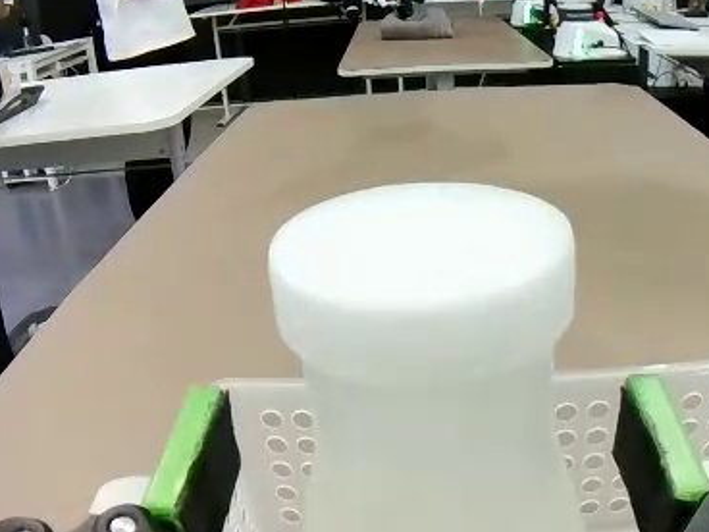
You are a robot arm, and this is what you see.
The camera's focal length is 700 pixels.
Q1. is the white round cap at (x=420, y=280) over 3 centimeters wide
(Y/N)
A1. Y.

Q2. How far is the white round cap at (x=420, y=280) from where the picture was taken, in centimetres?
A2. About 10 centimeters.

